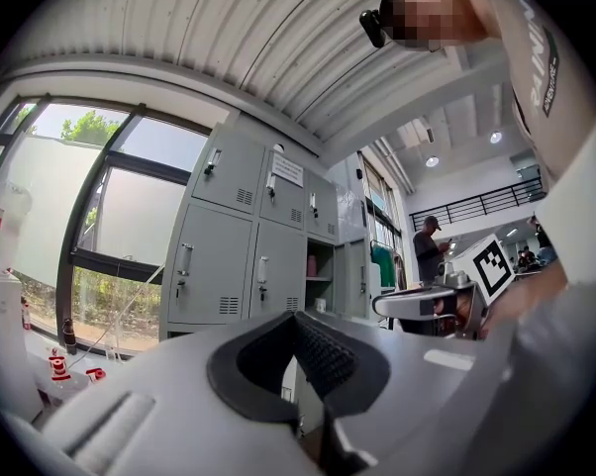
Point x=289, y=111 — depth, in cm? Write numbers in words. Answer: one hundred forty-five centimetres
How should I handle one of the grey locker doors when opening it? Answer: Pull it gently by its handle and don't force it if it is locked.
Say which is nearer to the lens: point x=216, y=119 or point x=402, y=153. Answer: point x=216, y=119
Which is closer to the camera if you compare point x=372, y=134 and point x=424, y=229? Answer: point x=372, y=134
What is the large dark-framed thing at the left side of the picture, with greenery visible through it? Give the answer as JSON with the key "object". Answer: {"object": "window"}
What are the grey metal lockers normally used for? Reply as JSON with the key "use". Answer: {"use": "storing belongings securely"}
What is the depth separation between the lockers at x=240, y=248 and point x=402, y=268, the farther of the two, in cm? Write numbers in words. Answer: two hundred one centimetres
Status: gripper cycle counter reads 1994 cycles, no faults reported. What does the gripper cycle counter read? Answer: 1994 cycles
